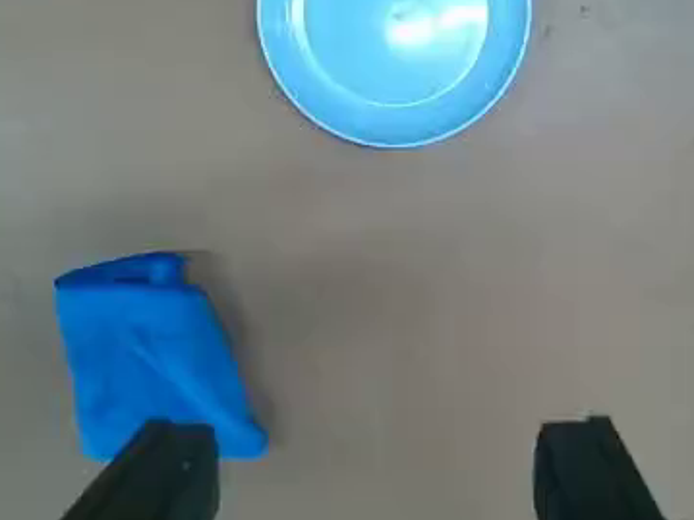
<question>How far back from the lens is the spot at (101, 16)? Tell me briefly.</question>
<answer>22.6 inches or so.</answer>
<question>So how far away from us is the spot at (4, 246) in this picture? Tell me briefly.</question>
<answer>Roughly 24.5 inches.</answer>
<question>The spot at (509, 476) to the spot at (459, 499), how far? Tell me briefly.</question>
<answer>approx 1.8 inches</answer>
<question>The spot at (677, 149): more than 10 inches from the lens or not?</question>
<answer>yes</answer>
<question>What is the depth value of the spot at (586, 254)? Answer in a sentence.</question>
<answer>It's about 22.7 inches away.</answer>
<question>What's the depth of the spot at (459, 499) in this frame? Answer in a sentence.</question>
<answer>That's 25.0 inches.</answer>
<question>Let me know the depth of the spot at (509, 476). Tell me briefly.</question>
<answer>24.6 inches, roughly.</answer>
